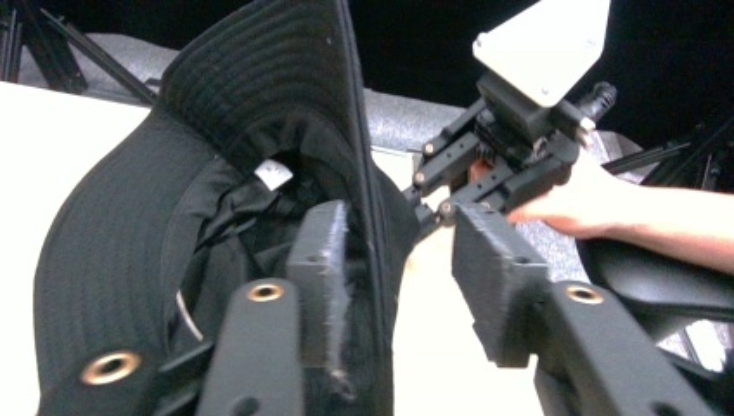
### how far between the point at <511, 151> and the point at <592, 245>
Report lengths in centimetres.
around 14.2 cm

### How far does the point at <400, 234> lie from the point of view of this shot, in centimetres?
around 23.0 cm

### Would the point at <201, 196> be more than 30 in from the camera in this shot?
no

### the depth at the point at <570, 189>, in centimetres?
around 24.3 cm

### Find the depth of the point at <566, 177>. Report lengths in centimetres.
around 21.7 cm

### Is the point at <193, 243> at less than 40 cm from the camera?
yes

